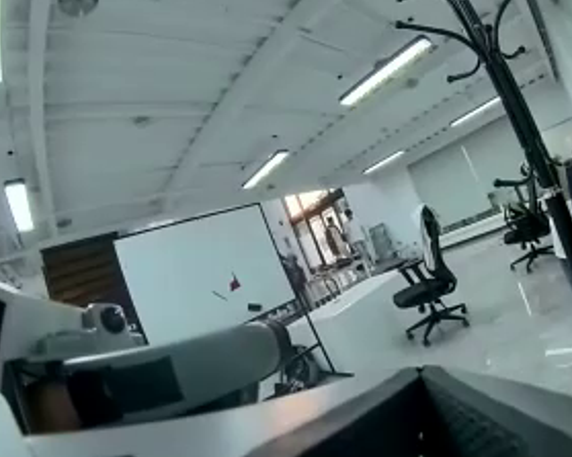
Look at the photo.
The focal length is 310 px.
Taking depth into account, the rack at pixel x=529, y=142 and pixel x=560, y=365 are 1.40 m apart.
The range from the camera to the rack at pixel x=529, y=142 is 0.56 m.
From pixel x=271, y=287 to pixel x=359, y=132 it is 2.90 m.
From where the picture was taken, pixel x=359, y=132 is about 4.50 m away.
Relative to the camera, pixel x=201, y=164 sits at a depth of 4.68 m.
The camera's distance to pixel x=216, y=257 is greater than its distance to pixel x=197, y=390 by 2.49 m.
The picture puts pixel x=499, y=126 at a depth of 3.41 m.
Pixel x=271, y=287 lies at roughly 2.70 m from the camera.
